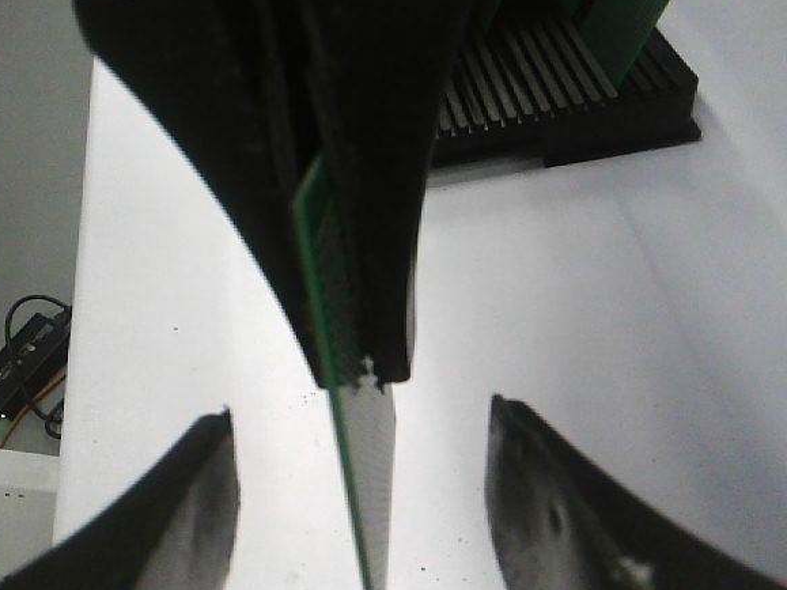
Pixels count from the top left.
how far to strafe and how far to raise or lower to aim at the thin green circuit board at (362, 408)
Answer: left 0.1 cm, up 0.9 cm
